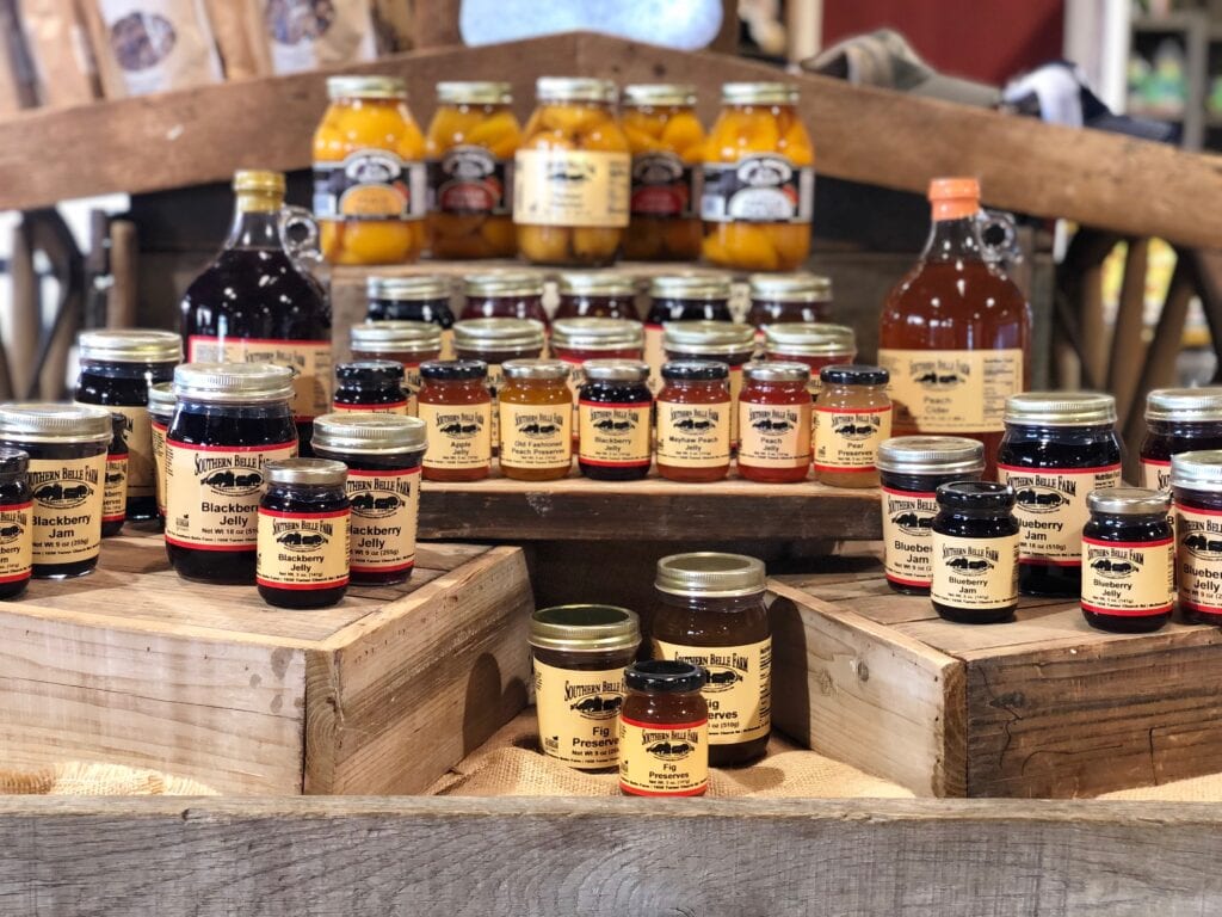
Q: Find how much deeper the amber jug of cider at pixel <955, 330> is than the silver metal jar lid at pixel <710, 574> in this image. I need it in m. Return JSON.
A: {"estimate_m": 0.27}
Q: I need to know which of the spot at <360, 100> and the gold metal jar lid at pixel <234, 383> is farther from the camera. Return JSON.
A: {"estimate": "spot at <360, 100>"}
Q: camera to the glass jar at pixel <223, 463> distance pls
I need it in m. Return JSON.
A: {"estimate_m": 1.53}
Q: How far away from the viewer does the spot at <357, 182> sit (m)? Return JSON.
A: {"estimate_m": 2.01}
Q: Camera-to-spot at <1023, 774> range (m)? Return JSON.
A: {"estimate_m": 1.48}
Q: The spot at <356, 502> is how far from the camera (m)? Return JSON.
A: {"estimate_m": 1.55}
